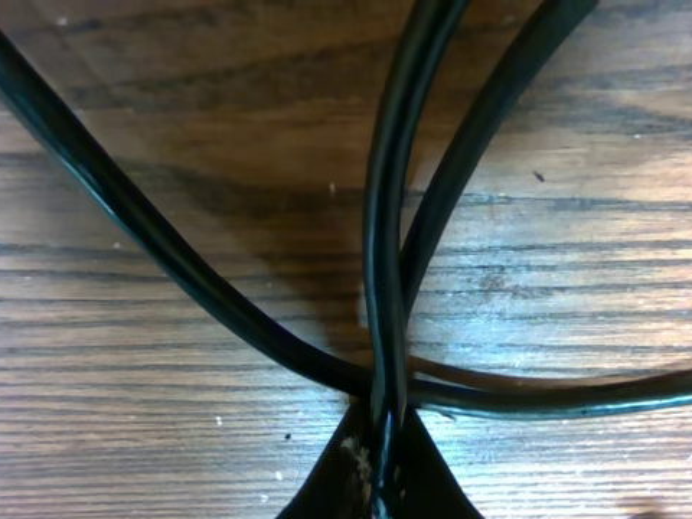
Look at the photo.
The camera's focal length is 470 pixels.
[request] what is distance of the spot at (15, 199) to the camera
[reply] 2.8 inches.
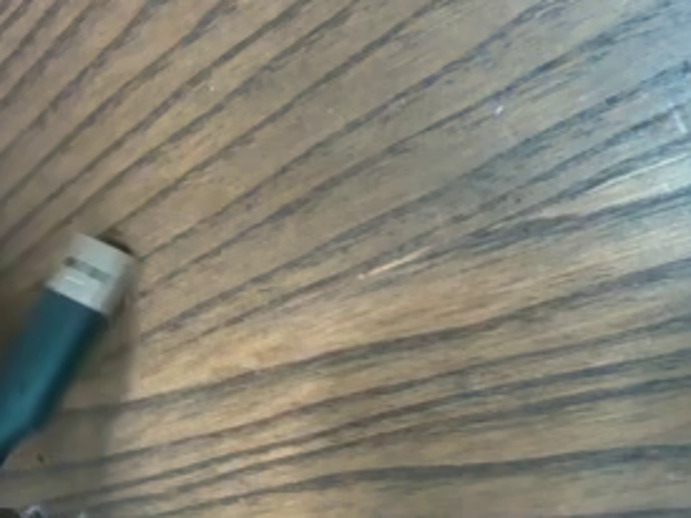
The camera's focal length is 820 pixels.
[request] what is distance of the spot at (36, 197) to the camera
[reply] 7.4 inches.
